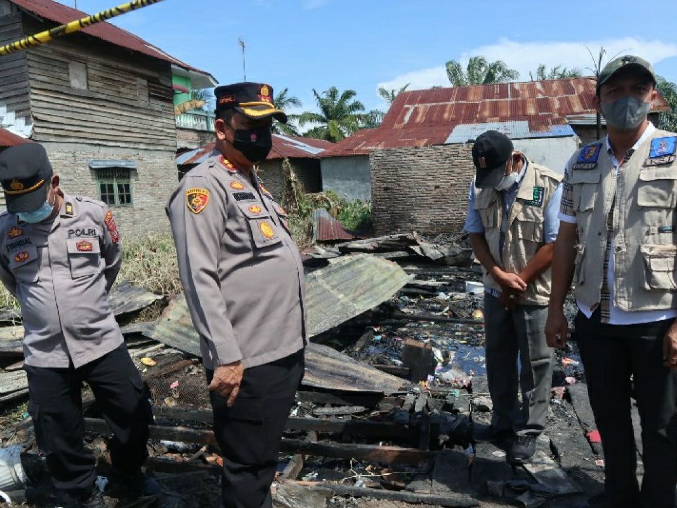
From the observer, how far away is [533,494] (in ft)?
9.17

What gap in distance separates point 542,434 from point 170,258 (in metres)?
7.31

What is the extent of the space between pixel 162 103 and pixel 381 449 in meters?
15.8

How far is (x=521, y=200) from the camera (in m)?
3.07

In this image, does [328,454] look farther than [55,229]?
Yes

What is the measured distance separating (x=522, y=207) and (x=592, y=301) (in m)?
0.88

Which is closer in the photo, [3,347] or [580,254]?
[580,254]

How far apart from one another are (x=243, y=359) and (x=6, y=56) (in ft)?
44.6

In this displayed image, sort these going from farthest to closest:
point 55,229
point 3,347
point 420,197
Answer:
point 420,197 → point 3,347 → point 55,229

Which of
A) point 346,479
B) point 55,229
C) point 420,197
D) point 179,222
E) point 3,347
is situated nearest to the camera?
point 179,222

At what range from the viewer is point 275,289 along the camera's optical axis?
2.18 metres

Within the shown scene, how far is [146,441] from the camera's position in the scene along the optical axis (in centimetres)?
295

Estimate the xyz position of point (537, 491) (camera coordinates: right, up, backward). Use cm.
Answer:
(107, -128, -281)

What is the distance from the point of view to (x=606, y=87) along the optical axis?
2241mm

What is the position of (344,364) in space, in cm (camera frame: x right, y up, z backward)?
(5, -101, -479)

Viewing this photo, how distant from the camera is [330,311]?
6210 millimetres

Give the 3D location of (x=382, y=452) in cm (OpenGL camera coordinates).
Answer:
(28, -127, -333)

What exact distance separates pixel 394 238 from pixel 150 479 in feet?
27.6

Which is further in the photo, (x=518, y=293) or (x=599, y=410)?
(x=518, y=293)

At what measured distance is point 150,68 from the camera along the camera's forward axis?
16.1m

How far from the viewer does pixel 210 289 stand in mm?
2036

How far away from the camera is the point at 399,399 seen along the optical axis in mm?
4267

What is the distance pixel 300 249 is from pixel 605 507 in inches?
399
